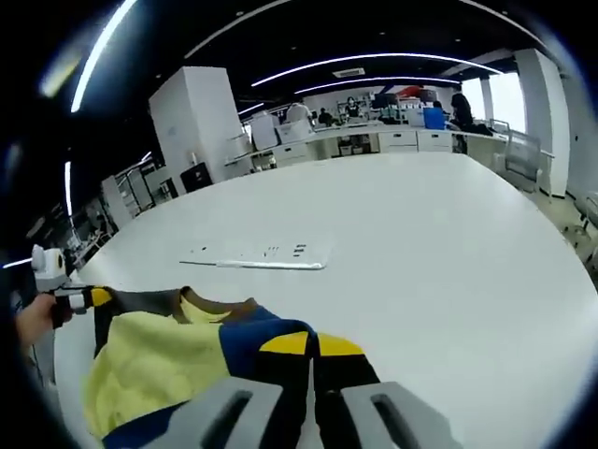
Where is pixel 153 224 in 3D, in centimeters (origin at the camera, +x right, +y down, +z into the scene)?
(-70.5, -7.6, 69.5)

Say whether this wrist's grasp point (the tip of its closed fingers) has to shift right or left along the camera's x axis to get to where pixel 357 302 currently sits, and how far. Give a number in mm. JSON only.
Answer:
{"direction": "right", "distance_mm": 35}

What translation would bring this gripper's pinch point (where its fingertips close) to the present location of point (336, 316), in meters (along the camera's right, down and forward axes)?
(0.014, 0.013, 0.040)

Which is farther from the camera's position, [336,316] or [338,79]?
[338,79]

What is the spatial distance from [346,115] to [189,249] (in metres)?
5.61

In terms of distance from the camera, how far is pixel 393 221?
0.27 meters

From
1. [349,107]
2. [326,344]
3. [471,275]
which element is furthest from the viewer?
[349,107]

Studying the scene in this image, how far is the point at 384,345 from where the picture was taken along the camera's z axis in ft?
0.43

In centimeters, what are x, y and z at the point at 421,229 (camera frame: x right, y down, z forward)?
(15.5, -1.5, 23.7)

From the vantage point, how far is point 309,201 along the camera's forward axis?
40.3cm

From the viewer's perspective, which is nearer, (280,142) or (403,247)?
(403,247)

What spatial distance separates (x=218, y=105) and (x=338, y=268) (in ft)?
10.27

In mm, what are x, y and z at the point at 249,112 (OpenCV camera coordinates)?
(-1838, -4025, 5056)

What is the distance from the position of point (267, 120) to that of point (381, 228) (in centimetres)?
215.4

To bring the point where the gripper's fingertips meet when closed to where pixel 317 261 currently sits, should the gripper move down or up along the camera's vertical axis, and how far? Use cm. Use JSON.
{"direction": "up", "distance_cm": 3.0}

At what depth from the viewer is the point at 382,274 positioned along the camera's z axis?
0.640 feet

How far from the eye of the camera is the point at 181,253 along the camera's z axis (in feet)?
1.17

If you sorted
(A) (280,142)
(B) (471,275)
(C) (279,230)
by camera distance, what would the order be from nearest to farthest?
(B) (471,275), (C) (279,230), (A) (280,142)

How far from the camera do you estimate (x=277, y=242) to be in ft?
0.97

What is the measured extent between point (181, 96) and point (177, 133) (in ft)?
1.79

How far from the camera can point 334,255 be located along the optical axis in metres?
0.24

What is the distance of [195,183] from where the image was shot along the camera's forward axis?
220.5 cm

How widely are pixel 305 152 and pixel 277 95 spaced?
5.08 metres

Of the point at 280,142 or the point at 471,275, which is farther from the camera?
the point at 280,142

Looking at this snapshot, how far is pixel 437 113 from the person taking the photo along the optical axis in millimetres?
1420

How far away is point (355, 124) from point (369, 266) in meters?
4.81

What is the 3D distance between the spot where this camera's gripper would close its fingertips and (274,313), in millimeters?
76
